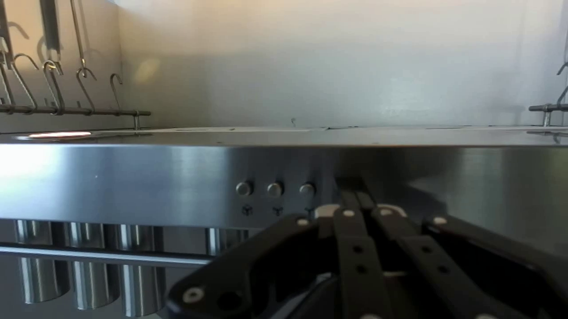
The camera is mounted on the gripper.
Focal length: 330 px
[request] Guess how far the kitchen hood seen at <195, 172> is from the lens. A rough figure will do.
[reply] 7 inches
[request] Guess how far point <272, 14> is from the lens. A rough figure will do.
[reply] 26 inches
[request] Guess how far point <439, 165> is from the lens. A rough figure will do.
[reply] 7 inches
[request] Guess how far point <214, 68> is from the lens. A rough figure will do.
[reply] 27 inches
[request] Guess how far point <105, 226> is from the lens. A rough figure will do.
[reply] 9 inches
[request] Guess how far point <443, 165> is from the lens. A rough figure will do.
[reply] 7 inches
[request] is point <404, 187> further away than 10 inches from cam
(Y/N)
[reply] N
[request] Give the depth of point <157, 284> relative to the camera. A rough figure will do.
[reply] 10 inches
